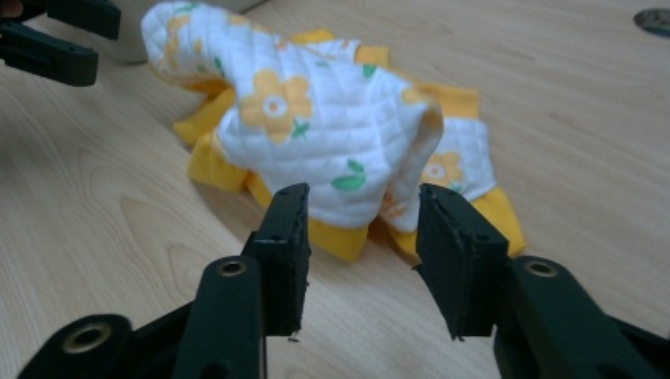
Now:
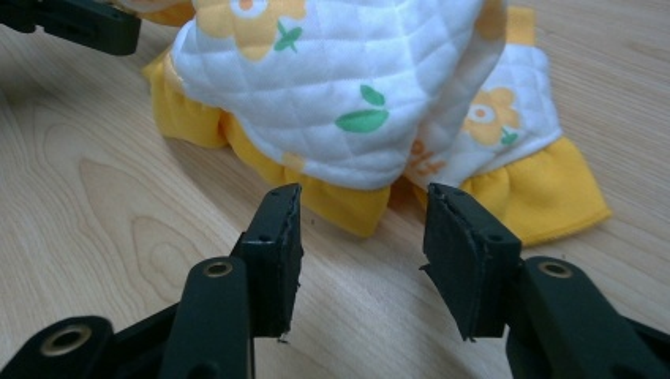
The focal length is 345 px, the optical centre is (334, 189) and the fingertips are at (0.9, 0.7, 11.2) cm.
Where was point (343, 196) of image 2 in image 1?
[335, 232]
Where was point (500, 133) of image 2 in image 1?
[448, 186]
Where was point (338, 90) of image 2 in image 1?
[333, 163]
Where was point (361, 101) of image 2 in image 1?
[347, 170]
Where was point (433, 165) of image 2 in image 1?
[399, 210]
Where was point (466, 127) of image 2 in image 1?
[424, 181]
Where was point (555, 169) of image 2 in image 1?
[489, 212]
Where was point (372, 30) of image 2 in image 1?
[355, 122]
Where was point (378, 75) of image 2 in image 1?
[359, 152]
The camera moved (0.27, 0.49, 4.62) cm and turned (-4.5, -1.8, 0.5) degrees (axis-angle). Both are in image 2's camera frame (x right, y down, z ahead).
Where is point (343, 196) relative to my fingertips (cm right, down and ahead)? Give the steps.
Match in image 1: (335, 232)
Lens distortion: small
Without the rotation = (335, 232) rotated by (4.5, 1.8, -0.5) degrees = (346, 205)
Disparity in y = 205 − 196 = 9 px, too small to triangulate
Estimated depth ≈ 11.9 cm
Right of the camera = (x − centre x) × depth / focal length = (343 − 334) × 11.9 / 345 = 0.3 cm
Down from the camera = (y − centre y) × depth / focal length = (196 − 189) × 11.9 / 345 = 0.2 cm
Offset = (right, down, depth) − fingertips = (0.3, 0.2, 11.9) − (0.9, 0.7, 11.2) = (-0.6, -0.5, 0.7) cm
Is that point where the fingertips would close? maybe
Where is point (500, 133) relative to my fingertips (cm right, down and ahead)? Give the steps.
Match in image 1: (448, 186)
Lens distortion: small
Without the rotation = (448, 186) rotated by (4.5, 1.8, -0.5) degrees = (460, 158)
Disparity in x = 460 − 500 = -40 px
Pixels from centre = 460 − 334 = 126 px
Depth = (focal length × move right − pixels from centre × move ahead) / disparity = (345 × 0.27 − 126 × 4.62) / (-40) = (93.15 − 582.12) / (-40) = -488.97 / (-40) = 12.2 cm
Right of the camera = (x − centre x) × depth / focal length = (500 − 334) × 12.2 / 345 = 5.9 cm
Down from the camera = (y − centre y) × depth / focal length = (133 − 189) × 12.2 / 345 = -2.0 cm
Offset = (right, down, depth) − fingertips = (5.9, -2.0, 12.2) − (0.9, 0.7, 11.2) = (5.0, -2.7, 1.0) cm
Is that point where the fingertips would close? no
